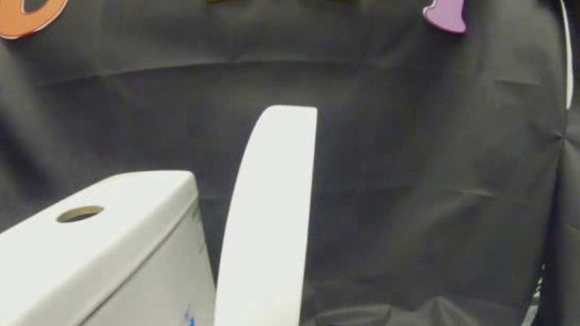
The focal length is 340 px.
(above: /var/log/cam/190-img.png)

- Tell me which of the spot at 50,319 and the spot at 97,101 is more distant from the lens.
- The spot at 97,101
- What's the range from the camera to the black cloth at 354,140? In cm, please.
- 98.1cm
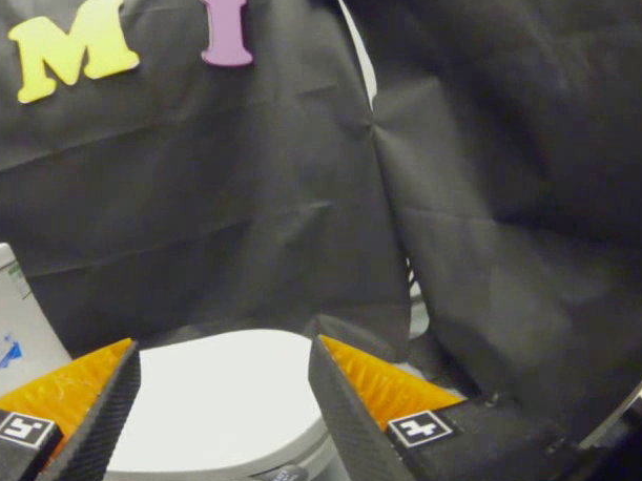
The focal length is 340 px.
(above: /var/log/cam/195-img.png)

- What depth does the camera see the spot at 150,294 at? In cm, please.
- 103.5cm
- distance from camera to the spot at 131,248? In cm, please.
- 96.0cm
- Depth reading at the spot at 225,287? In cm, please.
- 113.9cm
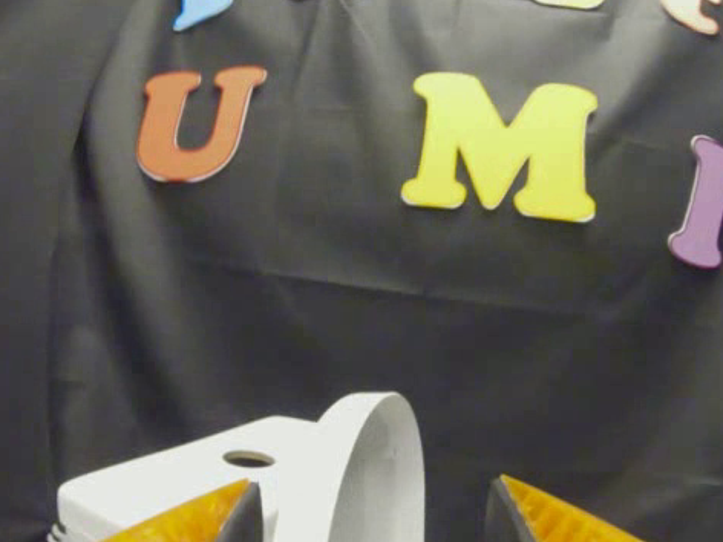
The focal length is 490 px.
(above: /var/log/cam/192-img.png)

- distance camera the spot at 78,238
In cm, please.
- 116.2cm
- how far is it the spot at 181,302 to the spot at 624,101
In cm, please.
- 117.4cm
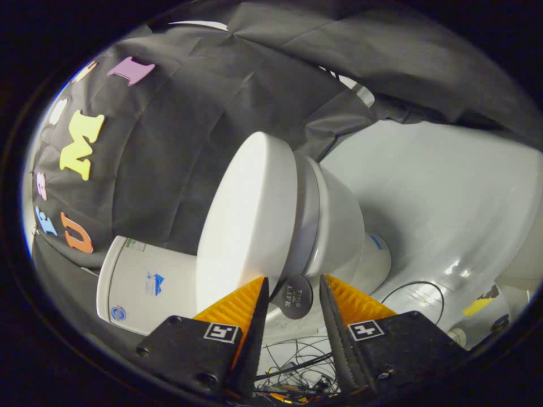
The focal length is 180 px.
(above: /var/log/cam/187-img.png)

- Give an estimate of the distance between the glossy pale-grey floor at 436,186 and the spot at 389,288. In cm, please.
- 40.3cm
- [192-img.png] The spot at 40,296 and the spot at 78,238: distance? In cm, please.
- 20.8cm
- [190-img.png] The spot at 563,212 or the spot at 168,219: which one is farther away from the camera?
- The spot at 563,212
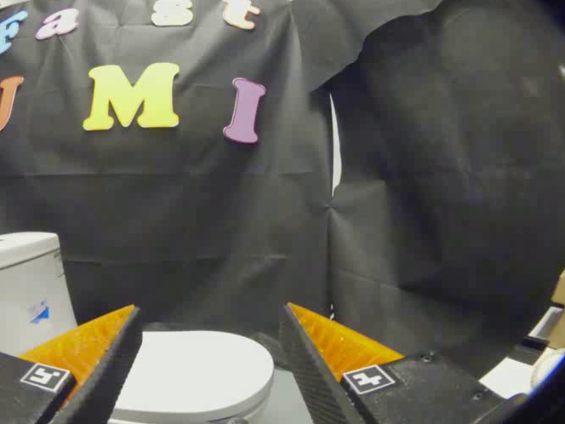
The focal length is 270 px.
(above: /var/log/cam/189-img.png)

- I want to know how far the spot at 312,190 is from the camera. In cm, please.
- 121.4cm
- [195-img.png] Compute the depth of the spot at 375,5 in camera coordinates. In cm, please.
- 71.9cm
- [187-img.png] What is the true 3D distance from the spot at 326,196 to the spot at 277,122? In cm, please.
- 86.7cm
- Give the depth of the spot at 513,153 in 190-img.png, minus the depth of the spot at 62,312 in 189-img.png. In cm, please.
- 49.2cm
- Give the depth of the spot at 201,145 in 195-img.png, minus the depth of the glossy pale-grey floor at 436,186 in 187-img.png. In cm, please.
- 56.0cm
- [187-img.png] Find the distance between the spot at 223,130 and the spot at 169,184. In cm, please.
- 44.5cm
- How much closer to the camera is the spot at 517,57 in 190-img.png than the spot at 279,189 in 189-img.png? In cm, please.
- 36.9cm
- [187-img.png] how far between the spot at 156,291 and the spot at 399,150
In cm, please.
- 102.1cm
